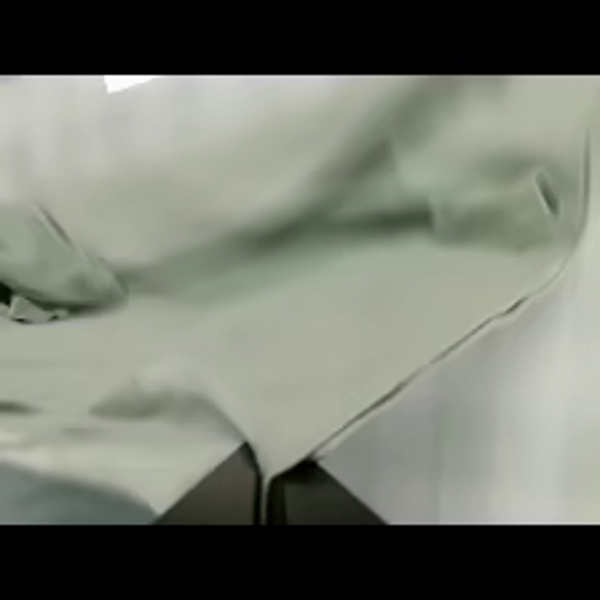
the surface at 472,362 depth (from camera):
0.395 metres
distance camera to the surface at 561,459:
0.367 metres
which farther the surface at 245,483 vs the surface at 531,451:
The surface at 531,451
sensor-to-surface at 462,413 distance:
0.399 metres
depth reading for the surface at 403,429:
0.419 metres
